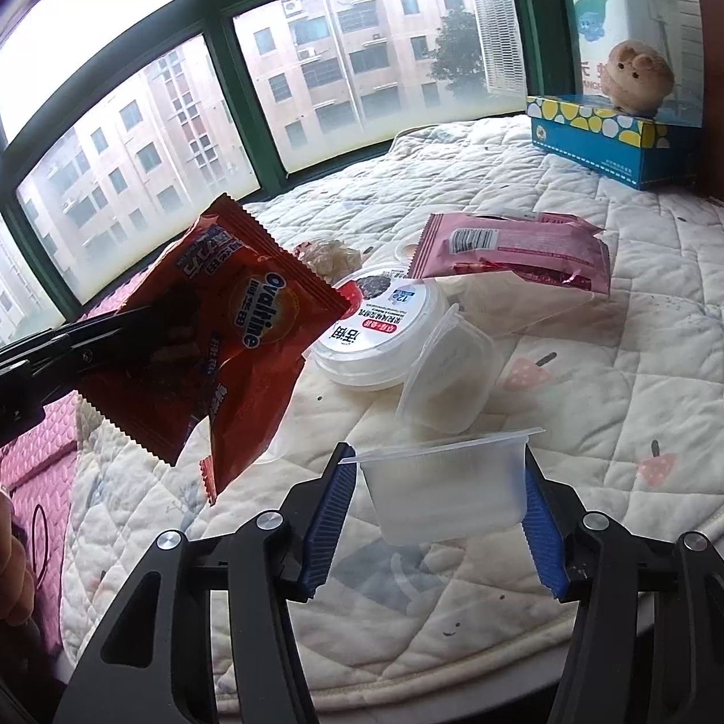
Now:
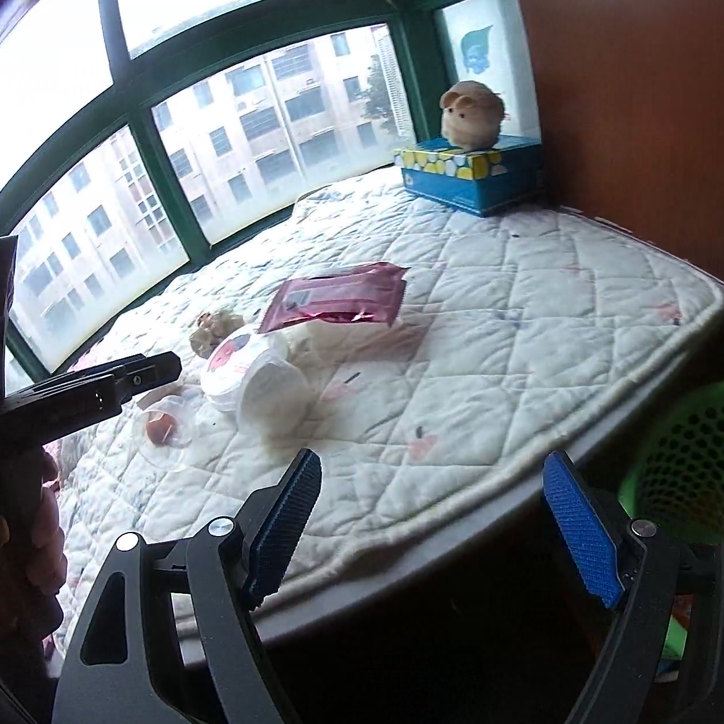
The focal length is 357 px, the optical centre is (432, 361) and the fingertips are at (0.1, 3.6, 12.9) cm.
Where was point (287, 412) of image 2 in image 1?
[467, 399]
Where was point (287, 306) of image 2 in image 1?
[455, 247]
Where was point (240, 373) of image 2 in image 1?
[384, 332]
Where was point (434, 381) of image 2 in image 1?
[654, 381]
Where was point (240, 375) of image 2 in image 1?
[384, 333]
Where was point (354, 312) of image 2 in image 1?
[565, 272]
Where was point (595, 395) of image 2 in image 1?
out of view
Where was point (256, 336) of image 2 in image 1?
[401, 280]
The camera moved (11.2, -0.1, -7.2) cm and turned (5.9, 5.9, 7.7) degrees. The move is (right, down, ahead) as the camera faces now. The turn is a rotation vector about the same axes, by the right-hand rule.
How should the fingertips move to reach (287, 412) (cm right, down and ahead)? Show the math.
Match in image 1: (467, 399)
Lens distortion: small
With the camera's turn undone = (467, 399) rotated by (-5.9, -5.9, -7.7) degrees = (438, 434)
Disparity in x = 438 - 287 = 151 px
Pixels from centre = 438 - 432 = 6 px
Depth = (focal length * move right - pixels from centre * move ahead) / disparity = (357 * 11.2 - 6 * (-7.2)) / 151 = (3998.4 - (-43.2)) / 151 = 4041.6 / 151 = 26.8 cm
Right of the camera ~ -11.6 cm
Down from the camera ~ 4.1 cm
Offset = (right, down, depth) - fingertips = (-11.6, 4.1, 26.8) - (0.1, 3.6, 12.9) = (-11.7, 0.5, 13.9) cm
Is that point where the fingertips would close? no
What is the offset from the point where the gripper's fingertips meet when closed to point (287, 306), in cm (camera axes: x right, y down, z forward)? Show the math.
Match in image 1: (455, 247)
Lens distortion: too large to triangulate
Depth by eye ~ 29.4 cm
Right of the camera ~ -12.8 cm
Down from the camera ~ -4.8 cm
Offset = (right, down, depth) - fingertips = (-12.8, -4.8, 29.4) - (0.1, 3.6, 12.9) = (-12.9, -8.4, 16.5) cm
Is that point where the fingertips would close? no
